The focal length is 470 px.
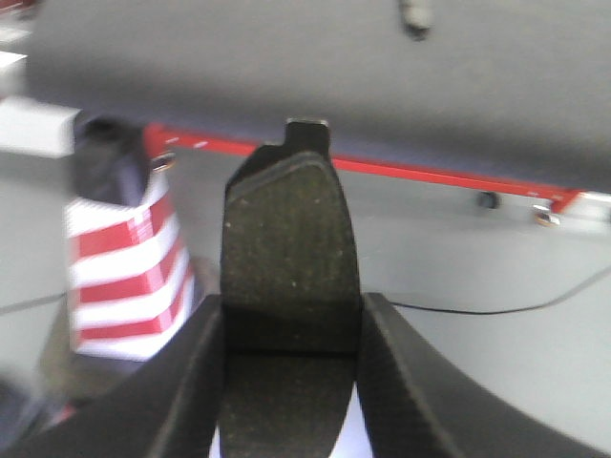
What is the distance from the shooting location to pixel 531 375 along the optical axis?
125.1cm

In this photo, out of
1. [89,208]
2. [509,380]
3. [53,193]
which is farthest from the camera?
[53,193]

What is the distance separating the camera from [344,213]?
0.360ft

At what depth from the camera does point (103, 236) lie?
2.538ft

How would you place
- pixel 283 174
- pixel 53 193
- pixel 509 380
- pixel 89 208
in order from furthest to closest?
pixel 53 193
pixel 509 380
pixel 89 208
pixel 283 174

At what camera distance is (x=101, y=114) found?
0.540 m

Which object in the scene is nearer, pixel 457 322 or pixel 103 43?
pixel 103 43

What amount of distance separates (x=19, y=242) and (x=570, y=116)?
127.7 centimetres

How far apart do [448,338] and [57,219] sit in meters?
1.120

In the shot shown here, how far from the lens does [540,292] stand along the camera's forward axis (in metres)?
1.425

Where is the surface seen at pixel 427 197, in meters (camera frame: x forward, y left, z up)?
(1.600, -0.448, 0.033)

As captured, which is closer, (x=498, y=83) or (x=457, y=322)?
(x=498, y=83)

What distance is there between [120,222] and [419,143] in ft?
1.575

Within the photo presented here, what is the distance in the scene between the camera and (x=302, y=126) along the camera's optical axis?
4.43 inches

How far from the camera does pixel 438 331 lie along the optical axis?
1.291m

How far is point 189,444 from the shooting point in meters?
0.081

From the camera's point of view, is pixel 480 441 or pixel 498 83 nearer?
pixel 480 441

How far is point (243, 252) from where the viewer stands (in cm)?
11.1

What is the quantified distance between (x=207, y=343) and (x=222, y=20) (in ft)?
1.771

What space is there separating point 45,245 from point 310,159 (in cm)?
133.6

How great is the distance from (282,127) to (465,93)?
215 millimetres

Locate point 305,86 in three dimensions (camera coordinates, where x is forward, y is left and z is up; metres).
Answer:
(0.532, -0.012, 0.137)

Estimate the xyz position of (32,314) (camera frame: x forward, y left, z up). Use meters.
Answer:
(1.137, 0.628, -0.256)
